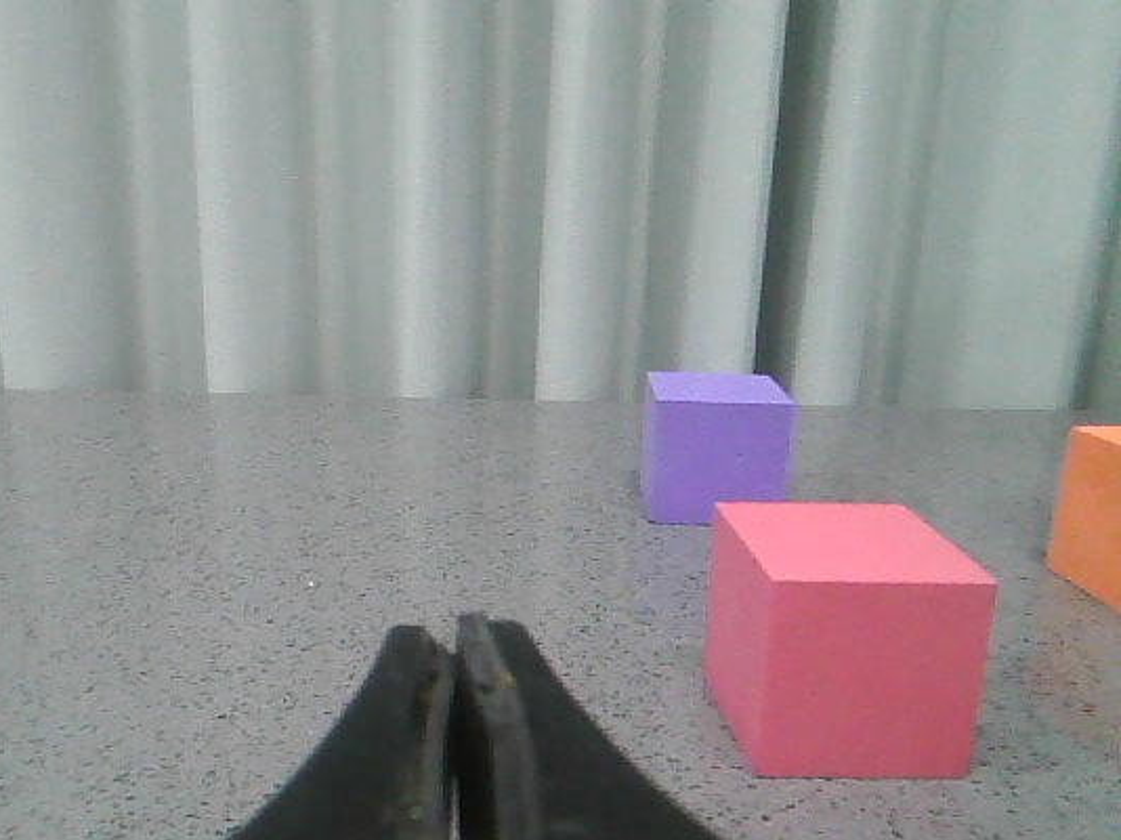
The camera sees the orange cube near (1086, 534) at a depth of 0.41 m.
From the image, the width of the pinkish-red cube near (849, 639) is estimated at 0.08 m.
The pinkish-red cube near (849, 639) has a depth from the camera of 0.28 m.
